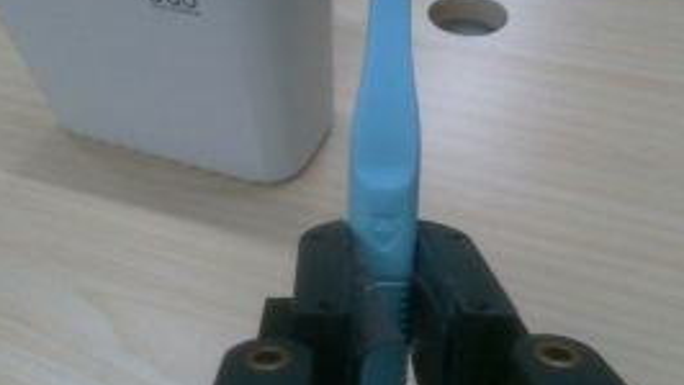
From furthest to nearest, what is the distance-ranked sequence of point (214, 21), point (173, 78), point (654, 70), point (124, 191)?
1. point (654, 70)
2. point (124, 191)
3. point (173, 78)
4. point (214, 21)

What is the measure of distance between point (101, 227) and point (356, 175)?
19.4cm

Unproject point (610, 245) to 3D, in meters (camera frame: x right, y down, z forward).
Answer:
(0.110, 0.022, 0.231)

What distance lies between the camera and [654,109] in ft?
0.934

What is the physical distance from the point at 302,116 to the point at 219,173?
2.08 inches

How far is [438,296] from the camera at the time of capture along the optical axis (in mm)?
83

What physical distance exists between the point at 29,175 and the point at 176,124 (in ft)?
0.288

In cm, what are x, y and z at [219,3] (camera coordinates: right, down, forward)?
(-4.2, -6.5, 19.6)

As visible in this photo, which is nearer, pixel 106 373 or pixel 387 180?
pixel 387 180

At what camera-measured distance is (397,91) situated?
0.309 ft

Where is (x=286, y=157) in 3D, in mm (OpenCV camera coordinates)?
(-25, -15, 255)

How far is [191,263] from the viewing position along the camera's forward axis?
0.237 metres

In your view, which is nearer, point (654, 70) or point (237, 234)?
point (237, 234)

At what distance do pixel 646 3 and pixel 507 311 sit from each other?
34.3cm

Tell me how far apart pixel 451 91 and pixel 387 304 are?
0.732 feet

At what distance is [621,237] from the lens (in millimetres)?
233

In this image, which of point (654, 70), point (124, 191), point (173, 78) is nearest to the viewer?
point (173, 78)

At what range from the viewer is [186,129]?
25.5cm

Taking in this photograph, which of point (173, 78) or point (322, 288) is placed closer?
point (322, 288)

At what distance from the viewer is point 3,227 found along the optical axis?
25.6 cm

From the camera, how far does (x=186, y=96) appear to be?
0.782 ft

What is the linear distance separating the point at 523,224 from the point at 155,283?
6.21 inches

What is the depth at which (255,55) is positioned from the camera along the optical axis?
0.699 ft
